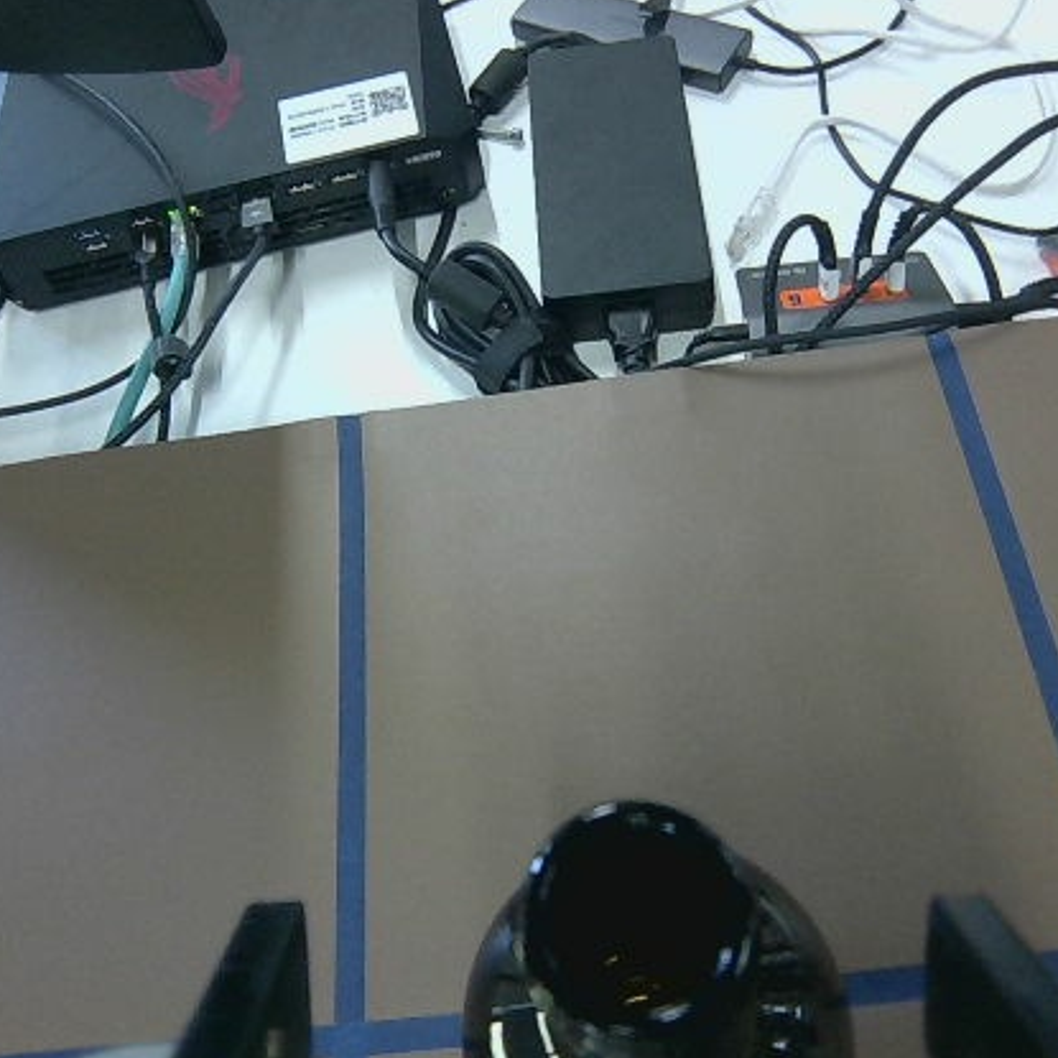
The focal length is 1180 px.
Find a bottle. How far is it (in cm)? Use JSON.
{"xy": [651, 985], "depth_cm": 13.5}
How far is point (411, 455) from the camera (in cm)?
47.5
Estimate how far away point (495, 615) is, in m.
0.434
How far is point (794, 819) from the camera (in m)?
0.383
